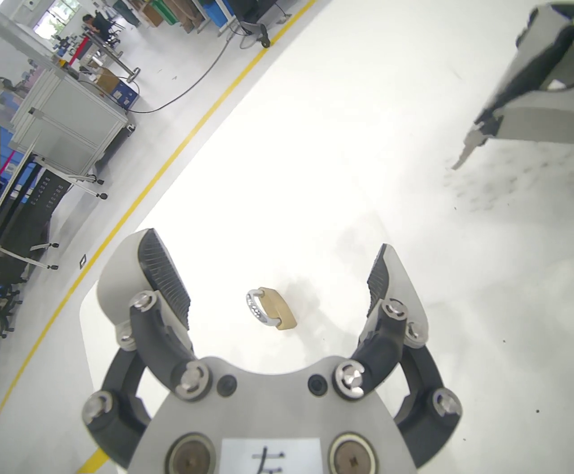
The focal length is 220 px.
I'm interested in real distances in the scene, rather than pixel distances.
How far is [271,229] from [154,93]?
335.0 cm

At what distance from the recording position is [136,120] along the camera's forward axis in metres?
2.572

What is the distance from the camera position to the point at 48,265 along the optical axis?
7.368ft

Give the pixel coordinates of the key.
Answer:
(466, 153)

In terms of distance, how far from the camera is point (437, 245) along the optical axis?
0.597ft

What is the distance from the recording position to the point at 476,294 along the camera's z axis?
6.34 inches

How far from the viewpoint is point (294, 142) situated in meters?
0.291

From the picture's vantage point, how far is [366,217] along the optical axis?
21.8 cm

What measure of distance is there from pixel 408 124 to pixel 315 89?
15.1 cm

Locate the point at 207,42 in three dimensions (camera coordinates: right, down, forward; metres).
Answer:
(-0.845, -2.302, 2.413)

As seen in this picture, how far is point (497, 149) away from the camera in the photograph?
181 mm

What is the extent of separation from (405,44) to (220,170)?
12.13 inches

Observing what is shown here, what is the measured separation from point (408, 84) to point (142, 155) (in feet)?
8.416

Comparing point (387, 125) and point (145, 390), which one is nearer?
point (387, 125)

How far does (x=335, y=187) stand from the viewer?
24.3cm

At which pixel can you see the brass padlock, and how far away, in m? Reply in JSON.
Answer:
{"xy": [272, 309], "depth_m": 0.201}

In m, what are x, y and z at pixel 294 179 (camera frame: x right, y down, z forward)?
(0.021, -0.073, 0.272)

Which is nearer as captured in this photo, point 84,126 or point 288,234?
point 288,234
